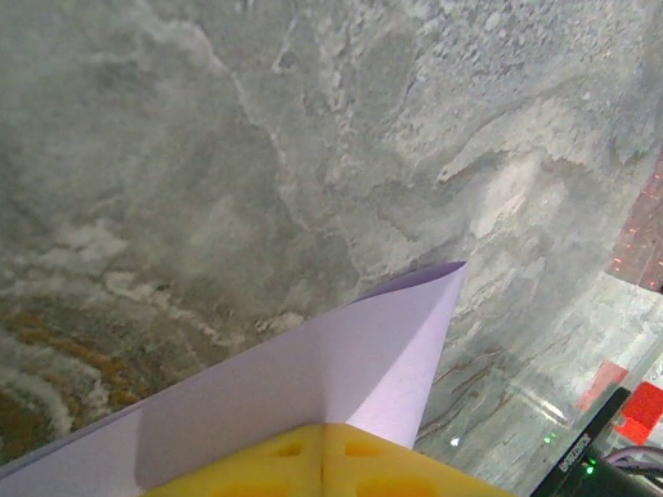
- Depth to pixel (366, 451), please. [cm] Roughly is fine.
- about 8 centimeters
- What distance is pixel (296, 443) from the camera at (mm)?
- about 80 millimeters
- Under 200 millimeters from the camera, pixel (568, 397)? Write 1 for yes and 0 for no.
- 0
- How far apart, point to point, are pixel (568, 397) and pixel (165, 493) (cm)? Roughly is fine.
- about 26 centimeters
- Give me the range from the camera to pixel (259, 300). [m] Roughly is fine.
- about 0.07 meters
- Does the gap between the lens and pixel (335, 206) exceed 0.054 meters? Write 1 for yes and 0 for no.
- 1
